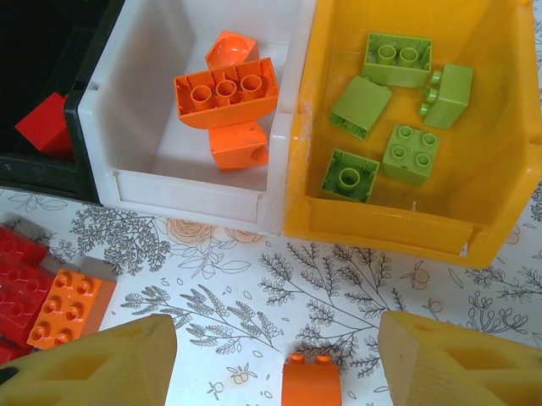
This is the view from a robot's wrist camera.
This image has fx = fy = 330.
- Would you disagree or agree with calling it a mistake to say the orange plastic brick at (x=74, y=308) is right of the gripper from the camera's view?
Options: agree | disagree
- agree
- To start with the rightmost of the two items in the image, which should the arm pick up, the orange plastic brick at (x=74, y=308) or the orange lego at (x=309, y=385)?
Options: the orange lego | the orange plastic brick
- the orange lego
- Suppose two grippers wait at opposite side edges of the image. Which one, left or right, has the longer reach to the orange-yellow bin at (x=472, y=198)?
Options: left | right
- left
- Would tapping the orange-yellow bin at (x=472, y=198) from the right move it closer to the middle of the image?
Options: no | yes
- yes
